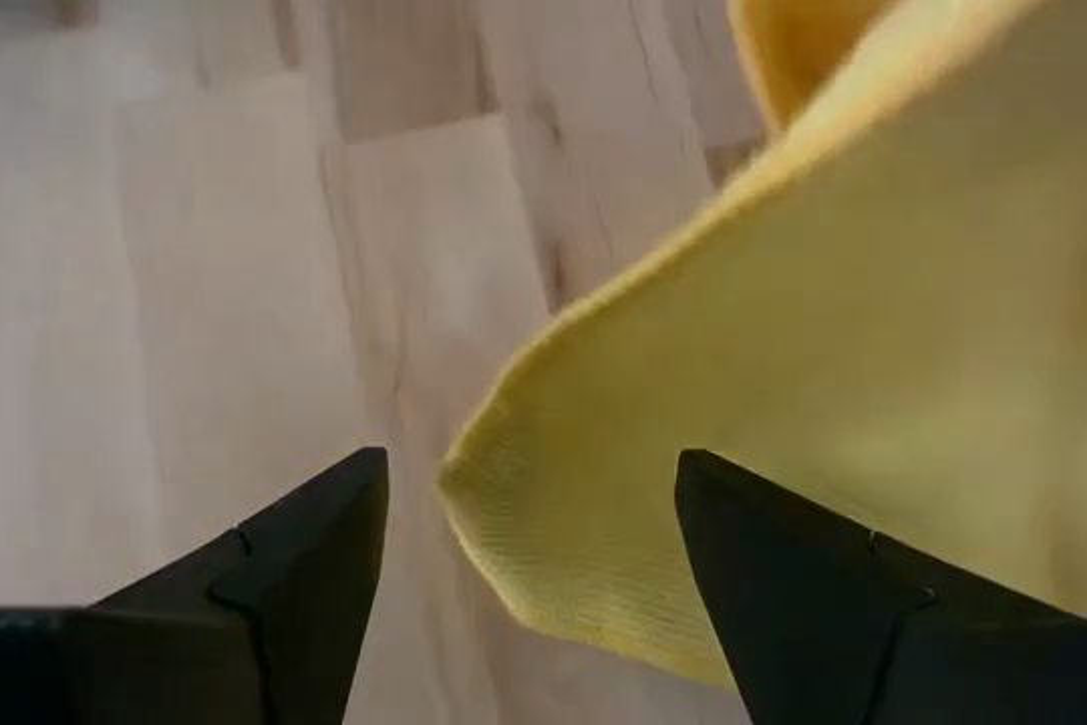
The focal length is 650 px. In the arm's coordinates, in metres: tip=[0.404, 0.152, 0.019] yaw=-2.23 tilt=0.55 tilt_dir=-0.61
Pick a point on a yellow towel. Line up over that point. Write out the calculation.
Yellow towel: pixel (864, 335)
Where the gripper would land: (539, 485)
Error right in the picture ≈ 0.070 m
Error up in the picture ≈ 0.032 m
Picture right, in the arm's axes = (cos(yaw), sin(yaw)) = (cos(-2.23), sin(-2.23)) = (-0.612, -0.790)
Picture up, in the arm's axes = (-sin(yaw), cos(yaw)) = (0.790, -0.612)
Move = error right · picture right + error up · picture up = 0.070 · (-0.612, -0.790) + 0.032 · (0.790, -0.612) = (-0.018, -0.075) m
Goal = tip + move = (0.404, 0.152) + (-0.018, -0.075) = (0.386, 0.077) m
Length of the move = √((-0.018)² + (-0.075)²) = 0.077 m
Already lined up (within 0.02 m)? 0.077 ≥ 0.02, so no
